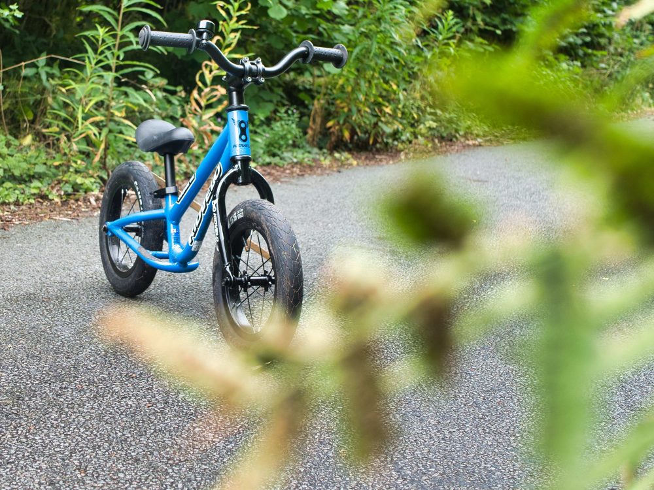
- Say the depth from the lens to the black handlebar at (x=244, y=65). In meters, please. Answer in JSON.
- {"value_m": 2.29}
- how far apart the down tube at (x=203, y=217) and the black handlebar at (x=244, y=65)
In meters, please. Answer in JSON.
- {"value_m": 0.39}
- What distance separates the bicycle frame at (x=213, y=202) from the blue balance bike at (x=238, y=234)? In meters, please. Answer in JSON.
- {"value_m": 0.10}
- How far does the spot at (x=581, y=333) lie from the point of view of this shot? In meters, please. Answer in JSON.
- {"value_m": 1.06}
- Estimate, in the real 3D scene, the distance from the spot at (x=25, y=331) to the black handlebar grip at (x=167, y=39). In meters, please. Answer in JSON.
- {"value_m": 0.86}
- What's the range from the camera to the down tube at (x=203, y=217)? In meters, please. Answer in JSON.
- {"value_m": 2.48}
